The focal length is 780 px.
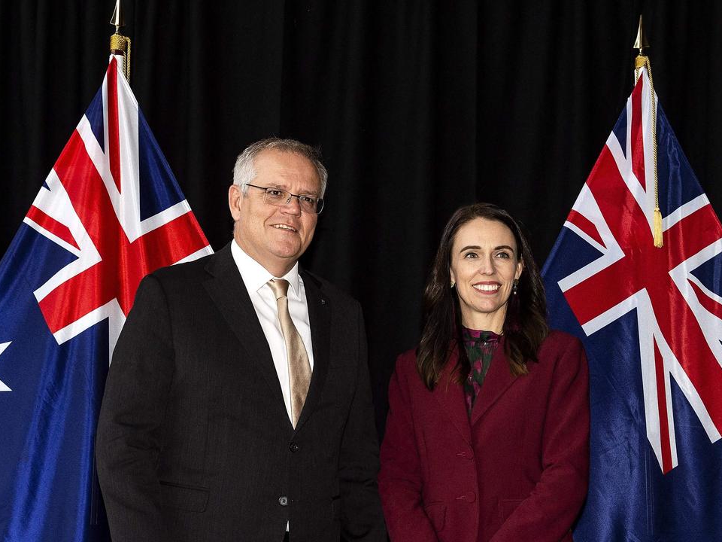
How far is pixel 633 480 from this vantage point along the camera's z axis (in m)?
2.90

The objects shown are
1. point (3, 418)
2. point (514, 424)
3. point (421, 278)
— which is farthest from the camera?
point (421, 278)

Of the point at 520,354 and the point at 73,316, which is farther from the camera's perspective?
the point at 73,316

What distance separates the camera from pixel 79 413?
270 centimetres

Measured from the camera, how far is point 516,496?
7.23ft

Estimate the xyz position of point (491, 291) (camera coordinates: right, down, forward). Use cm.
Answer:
(40, 6, 235)

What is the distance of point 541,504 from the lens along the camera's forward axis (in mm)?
2130

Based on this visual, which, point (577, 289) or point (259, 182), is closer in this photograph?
point (259, 182)

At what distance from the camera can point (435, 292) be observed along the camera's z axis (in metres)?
2.53

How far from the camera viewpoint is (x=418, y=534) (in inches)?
85.9

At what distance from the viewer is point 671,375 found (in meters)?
2.98

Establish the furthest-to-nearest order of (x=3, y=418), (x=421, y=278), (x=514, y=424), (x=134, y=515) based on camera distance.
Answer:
(x=421, y=278) > (x=3, y=418) > (x=514, y=424) > (x=134, y=515)

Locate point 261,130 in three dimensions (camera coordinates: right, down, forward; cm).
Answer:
(-42, -60, 331)

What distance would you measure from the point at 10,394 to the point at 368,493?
129cm

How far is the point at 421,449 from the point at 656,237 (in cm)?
134

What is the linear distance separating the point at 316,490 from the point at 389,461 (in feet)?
1.10

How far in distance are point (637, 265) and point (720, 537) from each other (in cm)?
108

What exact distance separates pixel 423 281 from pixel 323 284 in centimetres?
89

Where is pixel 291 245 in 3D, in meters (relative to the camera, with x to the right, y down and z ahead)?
(-0.20, -0.07, 2.23)

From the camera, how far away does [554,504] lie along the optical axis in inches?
84.0

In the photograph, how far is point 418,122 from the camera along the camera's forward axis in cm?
333

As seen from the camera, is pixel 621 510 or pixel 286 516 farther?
pixel 621 510

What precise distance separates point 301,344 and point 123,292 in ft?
3.08
